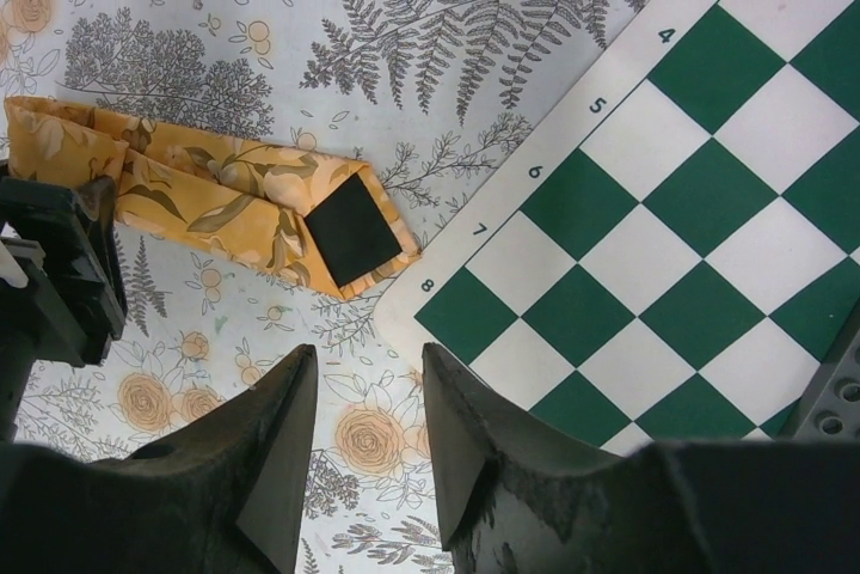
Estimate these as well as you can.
Depth of the checkered board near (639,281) from the viewer? Use a full sentence.
The range from the camera to the checkered board is 235 mm.
Ignoring left-right and up-down, how far ahead of the fingers along the tool axis is the floral cloth near (220,191)? Use a full sentence.
Moving straight along its axis, the tool tip reaches the level of the floral cloth near (220,191) after 132 mm.
What's the left-right separation from the fingertips to the checkered board? Use a full sentence.
I need to move sideways to line up with the checkered board, and the move is 123 mm to the right.
side-to-side offset of the floral cloth near (220,191) from fingertips
Use a full sentence.
I need to move sideways to line up with the floral cloth near (220,191), and the move is 79 mm to the left.
